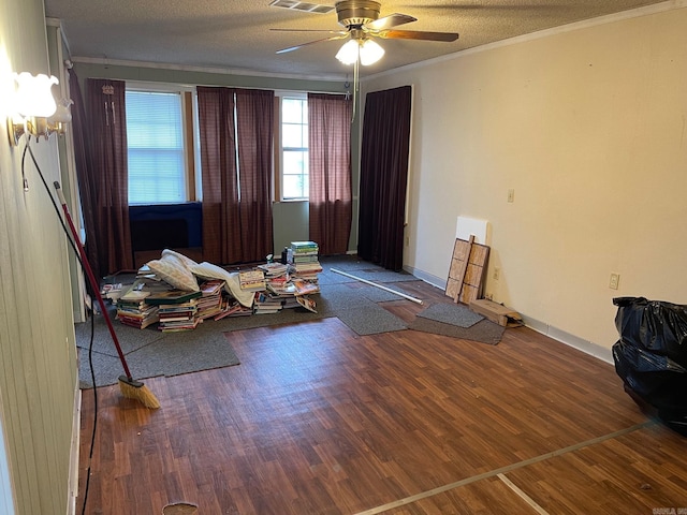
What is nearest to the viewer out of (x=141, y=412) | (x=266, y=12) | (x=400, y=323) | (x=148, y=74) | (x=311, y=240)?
(x=141, y=412)

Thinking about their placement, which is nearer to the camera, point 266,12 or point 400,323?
point 266,12

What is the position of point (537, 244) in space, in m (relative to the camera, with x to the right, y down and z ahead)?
(1.63, -0.11, 4.19)

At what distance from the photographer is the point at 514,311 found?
4434 millimetres

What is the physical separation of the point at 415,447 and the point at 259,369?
129 centimetres

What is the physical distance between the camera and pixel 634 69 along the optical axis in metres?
3.32

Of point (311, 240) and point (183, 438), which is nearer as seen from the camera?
point (183, 438)

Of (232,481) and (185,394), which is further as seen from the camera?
(185,394)

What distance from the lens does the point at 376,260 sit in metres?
6.43

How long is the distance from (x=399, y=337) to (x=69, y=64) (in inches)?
150

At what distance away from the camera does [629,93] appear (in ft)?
11.1

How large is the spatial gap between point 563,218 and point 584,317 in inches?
30.8

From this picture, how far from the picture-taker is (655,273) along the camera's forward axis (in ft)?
10.8

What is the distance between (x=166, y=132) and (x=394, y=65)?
2752 millimetres

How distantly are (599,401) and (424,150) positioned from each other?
3339mm

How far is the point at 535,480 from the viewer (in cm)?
232

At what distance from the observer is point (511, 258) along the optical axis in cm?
448

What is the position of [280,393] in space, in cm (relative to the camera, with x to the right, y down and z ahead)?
(-39, 84, 309)

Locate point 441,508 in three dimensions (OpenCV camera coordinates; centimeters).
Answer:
(42, 108, 214)

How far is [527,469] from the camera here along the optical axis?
240 centimetres

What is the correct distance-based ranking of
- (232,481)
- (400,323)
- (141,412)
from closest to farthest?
(232,481) < (141,412) < (400,323)

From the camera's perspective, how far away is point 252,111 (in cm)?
604

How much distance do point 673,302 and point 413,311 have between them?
6.90ft
